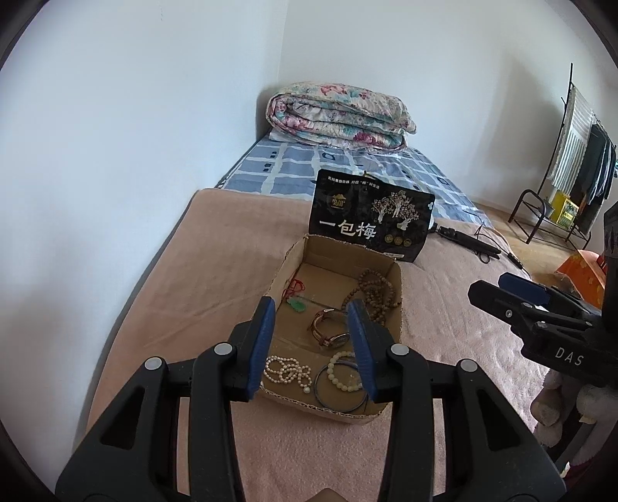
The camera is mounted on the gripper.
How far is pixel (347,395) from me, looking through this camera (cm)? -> Roughly 24.9cm from the viewpoint.
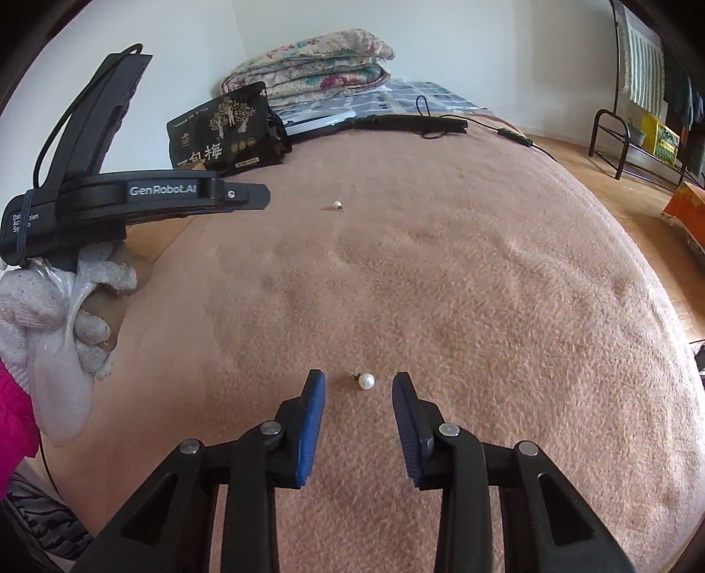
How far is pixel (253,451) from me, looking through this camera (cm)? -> Roughly 6.6cm from the viewpoint.
